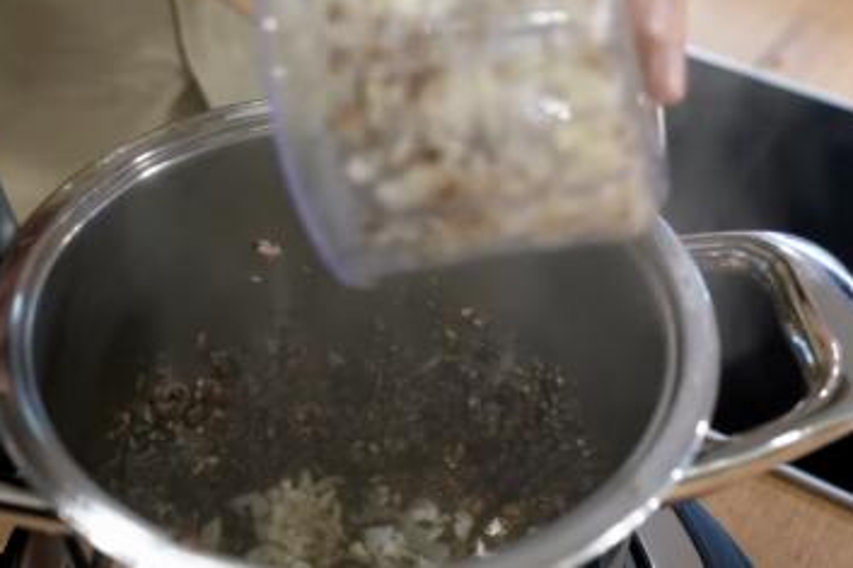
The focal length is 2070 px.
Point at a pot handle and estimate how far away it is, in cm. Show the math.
Position in the image: (815, 346)
Edges: (776, 465), (813, 245)
Span in pixels = sqrt((813 - 776)**2 + (465 - 245)**2) = 223 px
True span ~ 6.7 cm
Depth = focal length * true span / span in pixels = 2070 * 6.7 / 223 = 62.2 cm
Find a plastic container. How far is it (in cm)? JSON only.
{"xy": [450, 44], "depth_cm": 53.1}
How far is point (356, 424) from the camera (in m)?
0.723
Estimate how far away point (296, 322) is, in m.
0.726
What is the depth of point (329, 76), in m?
0.538
